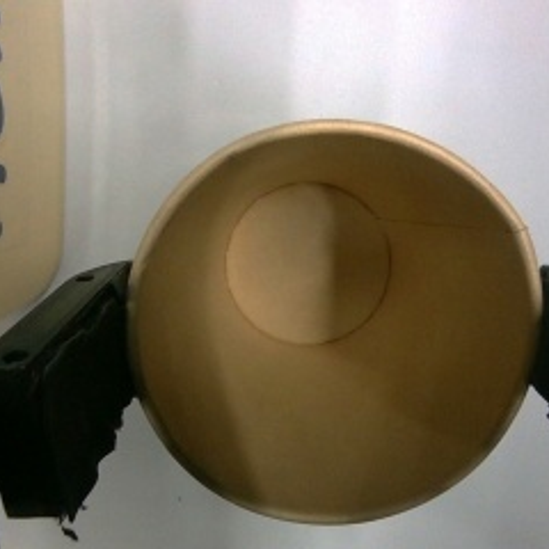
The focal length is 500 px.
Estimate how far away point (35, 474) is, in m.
0.064
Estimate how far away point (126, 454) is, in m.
0.178
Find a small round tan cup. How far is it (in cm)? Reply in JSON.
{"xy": [332, 307], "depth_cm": 16.1}
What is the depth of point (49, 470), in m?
0.064
